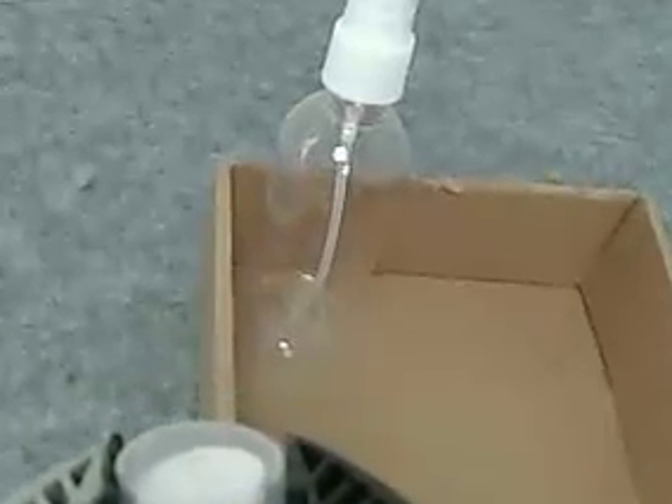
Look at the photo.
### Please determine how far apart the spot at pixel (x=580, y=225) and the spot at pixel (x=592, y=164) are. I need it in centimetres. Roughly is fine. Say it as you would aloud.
four centimetres

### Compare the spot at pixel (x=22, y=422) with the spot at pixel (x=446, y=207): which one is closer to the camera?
the spot at pixel (x=22, y=422)

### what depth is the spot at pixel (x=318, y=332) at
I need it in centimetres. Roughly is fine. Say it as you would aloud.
thirty-four centimetres

